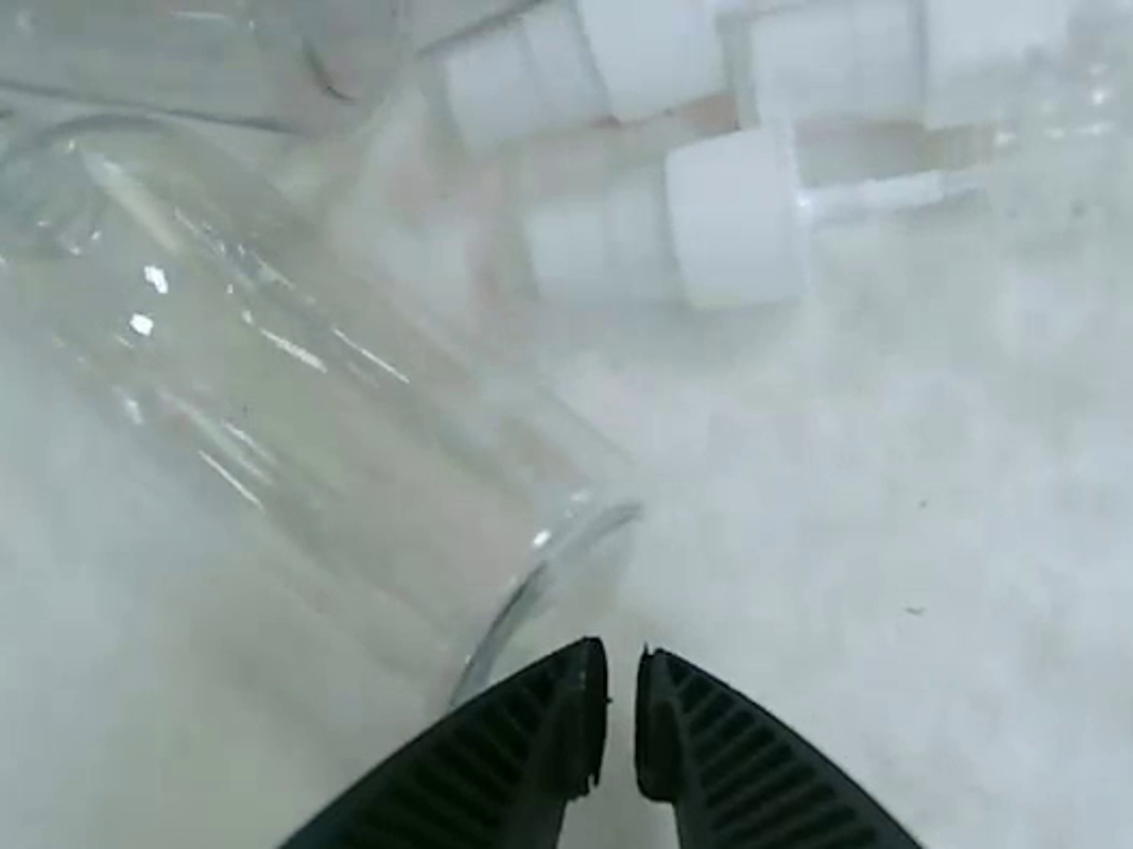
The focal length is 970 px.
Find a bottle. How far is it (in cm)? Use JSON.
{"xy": [143, 274], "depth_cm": 15.3}
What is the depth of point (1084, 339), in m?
0.132
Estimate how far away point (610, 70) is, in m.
0.137
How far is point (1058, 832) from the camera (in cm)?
12.8
